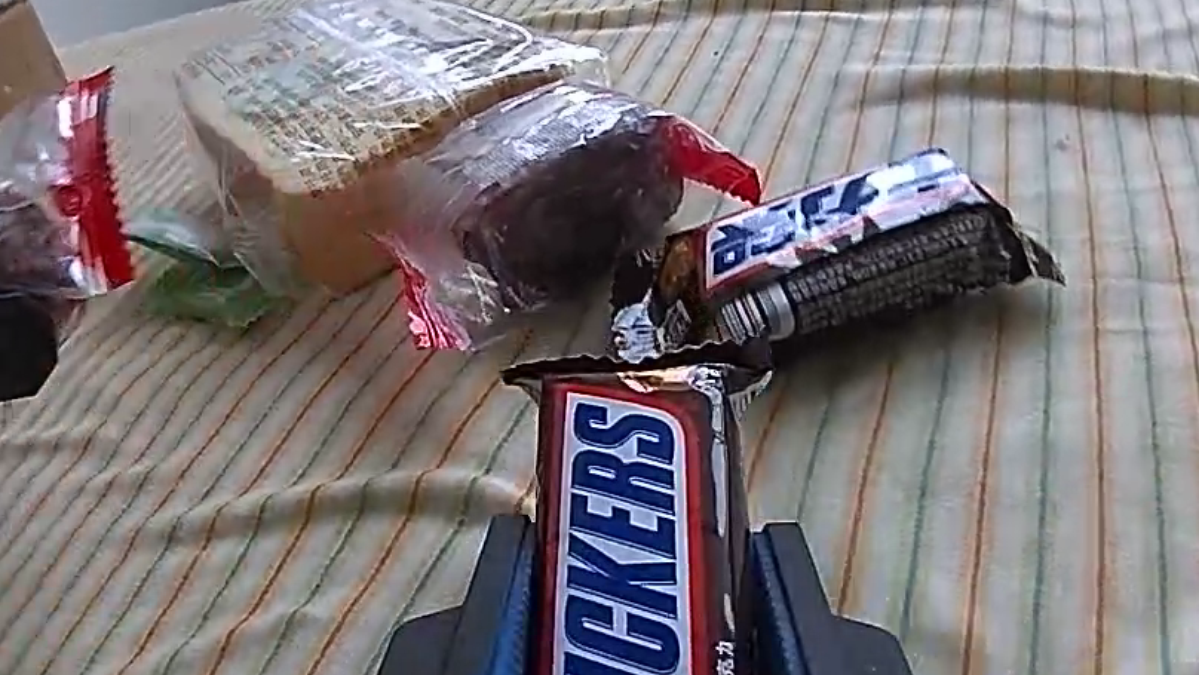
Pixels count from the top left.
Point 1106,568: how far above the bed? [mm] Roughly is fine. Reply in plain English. Its height is 0mm.
